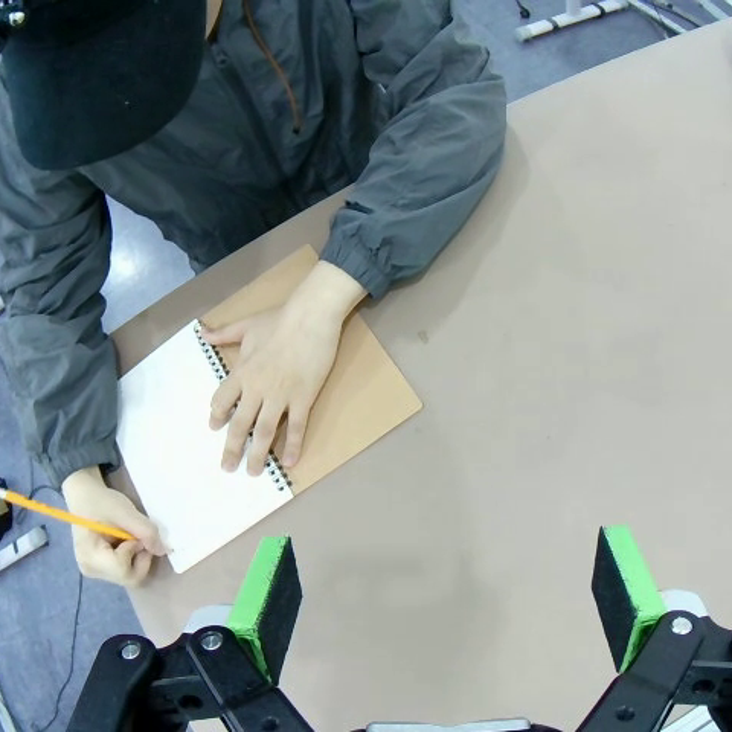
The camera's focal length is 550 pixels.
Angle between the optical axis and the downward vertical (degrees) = 22
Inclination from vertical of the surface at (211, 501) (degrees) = 90
